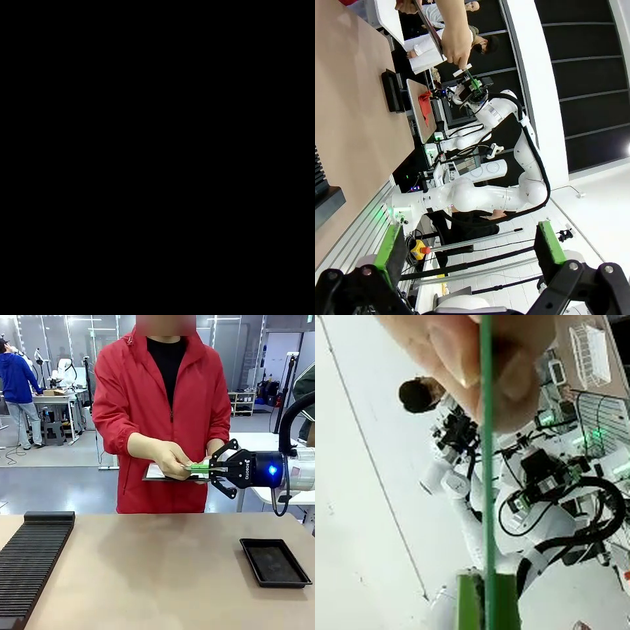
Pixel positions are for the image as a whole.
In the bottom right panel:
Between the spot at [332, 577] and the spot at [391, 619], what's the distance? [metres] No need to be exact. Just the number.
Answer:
0.86
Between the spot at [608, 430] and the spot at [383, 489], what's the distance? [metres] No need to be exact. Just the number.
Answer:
3.63
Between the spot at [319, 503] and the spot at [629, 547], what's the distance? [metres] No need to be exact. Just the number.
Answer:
3.82
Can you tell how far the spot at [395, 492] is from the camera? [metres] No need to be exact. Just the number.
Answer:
5.41
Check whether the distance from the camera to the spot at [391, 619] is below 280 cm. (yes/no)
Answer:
No
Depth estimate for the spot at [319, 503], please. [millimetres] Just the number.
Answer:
5237
